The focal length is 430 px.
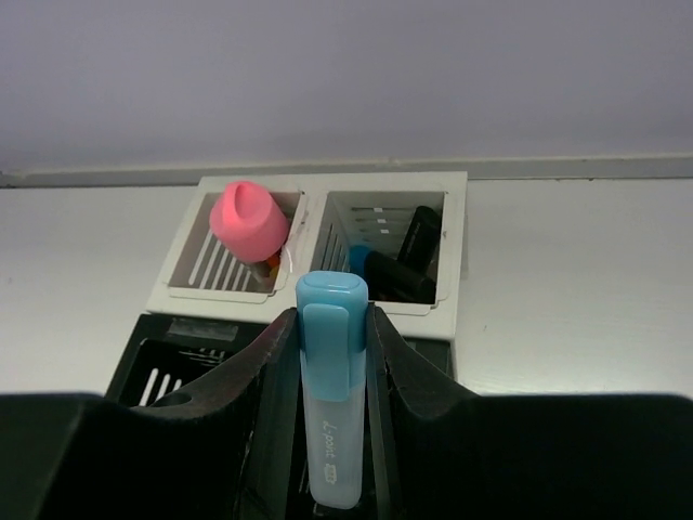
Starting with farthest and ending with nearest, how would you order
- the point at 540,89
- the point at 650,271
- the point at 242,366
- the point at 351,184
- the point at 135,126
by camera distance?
1. the point at 135,126
2. the point at 540,89
3. the point at 650,271
4. the point at 351,184
5. the point at 242,366

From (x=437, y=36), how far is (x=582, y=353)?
0.266 m

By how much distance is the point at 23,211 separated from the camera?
567 mm

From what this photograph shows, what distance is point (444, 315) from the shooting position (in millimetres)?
217

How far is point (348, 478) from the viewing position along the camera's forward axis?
7.07 inches

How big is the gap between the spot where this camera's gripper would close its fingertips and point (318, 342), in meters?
0.014

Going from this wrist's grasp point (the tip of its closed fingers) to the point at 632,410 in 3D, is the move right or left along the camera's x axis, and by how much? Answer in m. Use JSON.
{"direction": "right", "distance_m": 0.028}

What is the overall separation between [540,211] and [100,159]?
53.3cm

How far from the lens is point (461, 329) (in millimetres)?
344

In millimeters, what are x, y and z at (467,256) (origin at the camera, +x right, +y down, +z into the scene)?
(103, -6, 372)

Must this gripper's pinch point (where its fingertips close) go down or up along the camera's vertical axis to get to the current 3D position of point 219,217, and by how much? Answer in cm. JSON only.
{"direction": "up", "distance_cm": 4.7}

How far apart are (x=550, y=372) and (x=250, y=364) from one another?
281 mm

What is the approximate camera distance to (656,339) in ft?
1.000

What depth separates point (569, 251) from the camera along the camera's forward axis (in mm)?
355

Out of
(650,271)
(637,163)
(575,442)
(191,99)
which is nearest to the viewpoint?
(575,442)

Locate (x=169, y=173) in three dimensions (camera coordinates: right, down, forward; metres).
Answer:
(-0.226, -0.113, 0.538)

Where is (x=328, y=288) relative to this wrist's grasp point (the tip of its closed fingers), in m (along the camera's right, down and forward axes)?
(-0.001, -0.011, -0.017)

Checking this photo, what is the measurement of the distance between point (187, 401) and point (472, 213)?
0.363m

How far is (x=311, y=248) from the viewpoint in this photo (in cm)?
25.6

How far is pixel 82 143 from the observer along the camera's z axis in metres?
0.528

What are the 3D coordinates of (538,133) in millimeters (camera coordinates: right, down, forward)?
(177, -121, 397)

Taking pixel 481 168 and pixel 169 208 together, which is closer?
pixel 481 168

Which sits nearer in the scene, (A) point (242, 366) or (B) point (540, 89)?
(A) point (242, 366)

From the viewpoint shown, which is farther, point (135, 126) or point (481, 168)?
point (135, 126)

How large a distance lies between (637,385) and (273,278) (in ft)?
0.857

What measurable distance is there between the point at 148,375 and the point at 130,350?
0.061 feet

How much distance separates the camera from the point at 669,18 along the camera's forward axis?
0.294 metres
